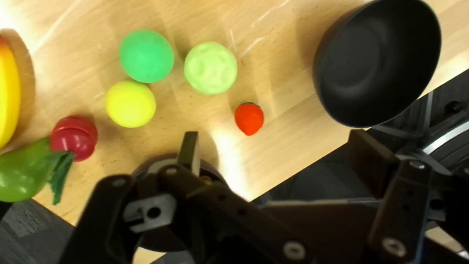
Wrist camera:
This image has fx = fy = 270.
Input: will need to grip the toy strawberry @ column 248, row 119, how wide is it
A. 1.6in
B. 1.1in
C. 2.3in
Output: A.
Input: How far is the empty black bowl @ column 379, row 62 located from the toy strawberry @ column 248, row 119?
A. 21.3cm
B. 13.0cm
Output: A.
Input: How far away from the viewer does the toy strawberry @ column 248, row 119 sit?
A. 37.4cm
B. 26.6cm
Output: A.
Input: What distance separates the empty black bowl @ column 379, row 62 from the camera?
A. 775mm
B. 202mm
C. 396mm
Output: C.
